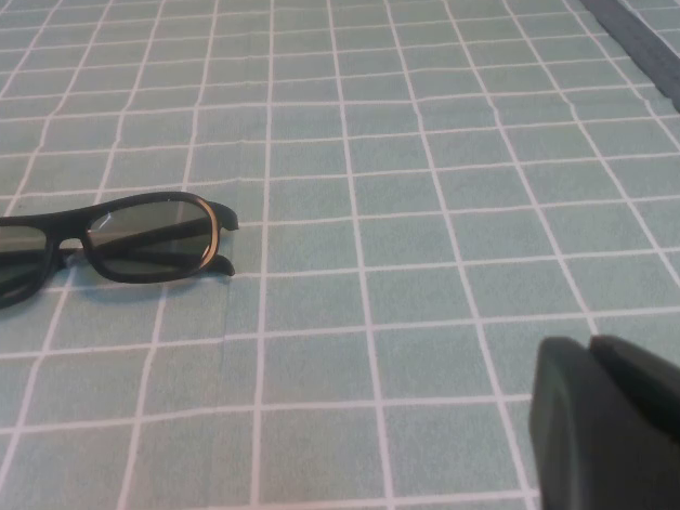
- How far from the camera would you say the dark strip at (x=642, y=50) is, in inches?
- About 19.5 in.
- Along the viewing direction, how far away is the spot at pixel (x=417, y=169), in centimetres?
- About 39.9 cm.
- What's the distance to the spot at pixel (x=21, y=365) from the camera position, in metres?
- About 0.298 m.
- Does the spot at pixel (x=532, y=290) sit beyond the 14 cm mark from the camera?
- Yes.
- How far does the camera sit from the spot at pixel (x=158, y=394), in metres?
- About 0.283 m.
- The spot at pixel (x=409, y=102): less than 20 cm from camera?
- No.
